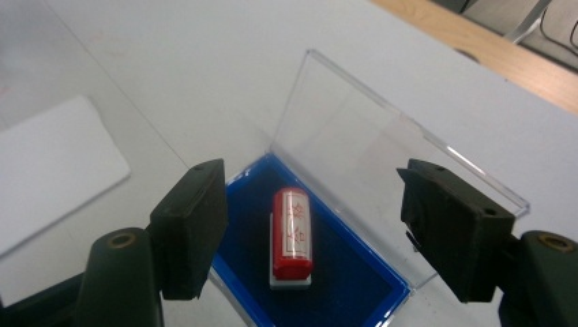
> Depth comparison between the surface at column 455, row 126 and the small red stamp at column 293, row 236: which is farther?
The surface at column 455, row 126 is further away.
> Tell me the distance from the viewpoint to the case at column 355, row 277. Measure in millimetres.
Depth: 183 millimetres.
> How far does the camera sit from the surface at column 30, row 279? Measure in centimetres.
It's roughly 18.9 centimetres from the lens.
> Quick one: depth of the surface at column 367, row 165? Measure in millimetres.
It's 243 millimetres away.
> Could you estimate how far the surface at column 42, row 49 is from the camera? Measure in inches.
12.0 inches.
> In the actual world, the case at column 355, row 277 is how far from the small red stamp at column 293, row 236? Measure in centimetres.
6.6 centimetres or so.
